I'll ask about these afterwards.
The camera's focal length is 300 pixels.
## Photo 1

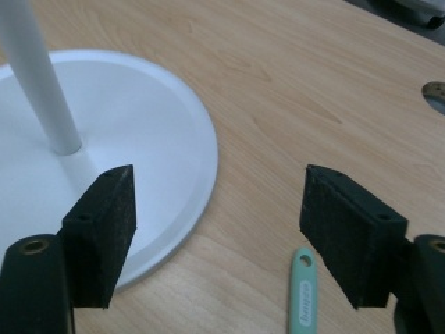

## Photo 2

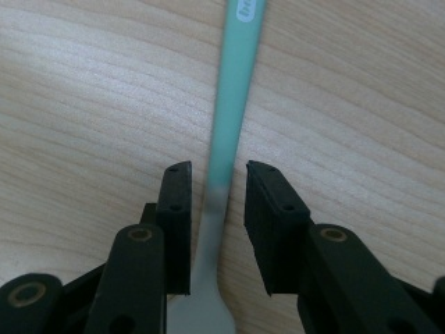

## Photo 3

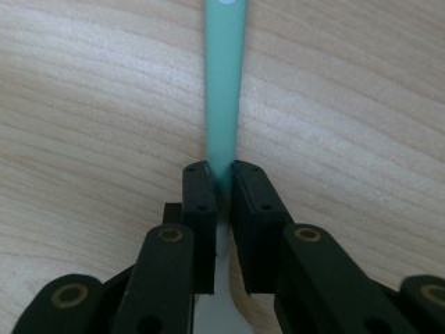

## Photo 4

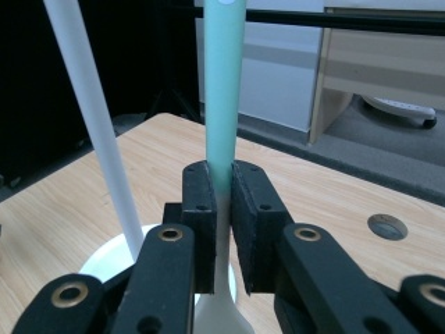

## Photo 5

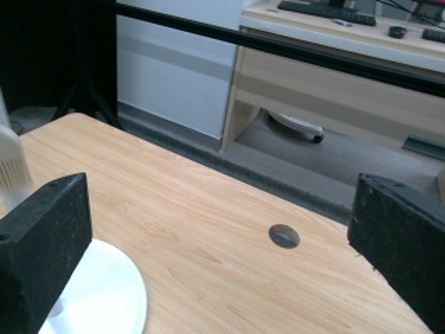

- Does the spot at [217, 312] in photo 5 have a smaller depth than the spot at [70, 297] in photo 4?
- no
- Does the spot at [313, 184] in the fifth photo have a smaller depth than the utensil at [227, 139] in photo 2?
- no
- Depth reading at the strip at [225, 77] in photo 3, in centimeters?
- 8.5 centimetres
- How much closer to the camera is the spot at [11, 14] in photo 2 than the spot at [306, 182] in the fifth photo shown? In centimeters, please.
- 146.8 centimetres
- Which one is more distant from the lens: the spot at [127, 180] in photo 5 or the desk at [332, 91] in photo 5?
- the desk at [332, 91] in photo 5
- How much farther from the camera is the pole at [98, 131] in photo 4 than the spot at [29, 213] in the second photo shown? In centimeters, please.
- 10.4 centimetres
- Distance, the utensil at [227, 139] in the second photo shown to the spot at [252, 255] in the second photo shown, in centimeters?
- 4.9 centimetres
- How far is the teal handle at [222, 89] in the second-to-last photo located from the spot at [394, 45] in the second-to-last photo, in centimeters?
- 138.8 centimetres
